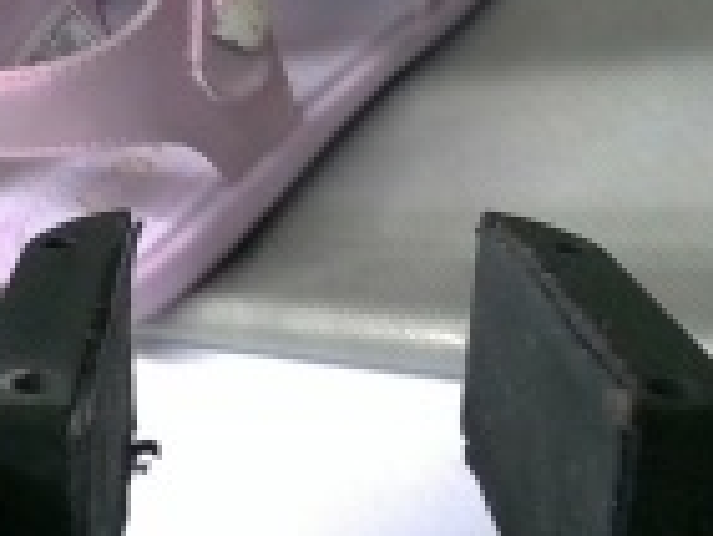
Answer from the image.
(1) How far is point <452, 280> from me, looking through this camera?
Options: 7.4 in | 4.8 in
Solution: 7.4 in
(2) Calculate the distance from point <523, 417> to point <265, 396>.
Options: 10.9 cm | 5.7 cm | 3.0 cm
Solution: 10.9 cm
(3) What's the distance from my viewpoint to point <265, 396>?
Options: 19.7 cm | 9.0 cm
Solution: 19.7 cm
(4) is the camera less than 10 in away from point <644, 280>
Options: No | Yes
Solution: Yes
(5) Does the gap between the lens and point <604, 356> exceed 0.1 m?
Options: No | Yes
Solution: No
